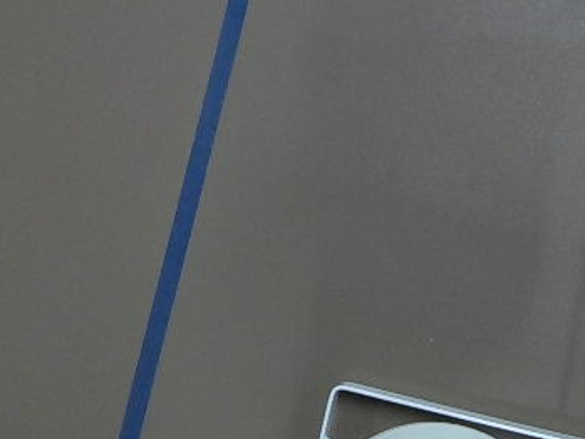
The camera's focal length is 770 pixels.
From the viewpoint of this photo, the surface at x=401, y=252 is 34.4 centimeters away.
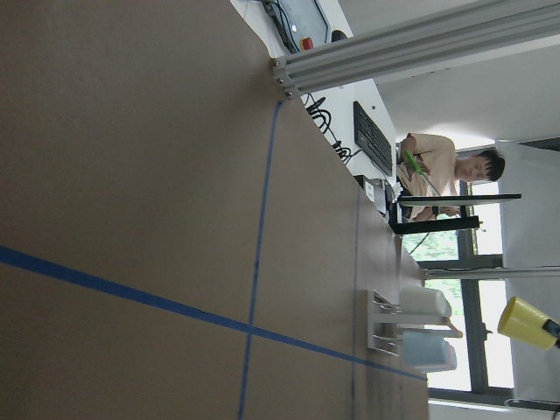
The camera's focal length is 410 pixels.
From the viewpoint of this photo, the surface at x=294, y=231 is 65.1 centimeters away.
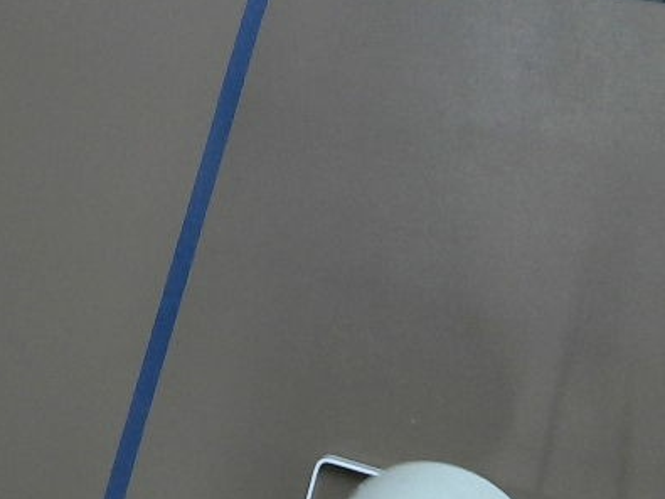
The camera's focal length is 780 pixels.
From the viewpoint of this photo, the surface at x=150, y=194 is 37.8 centimeters away.
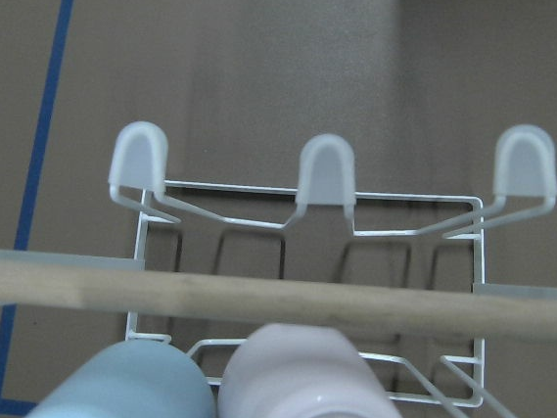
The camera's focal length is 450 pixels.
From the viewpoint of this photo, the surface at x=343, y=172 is 15.9 centimeters away.
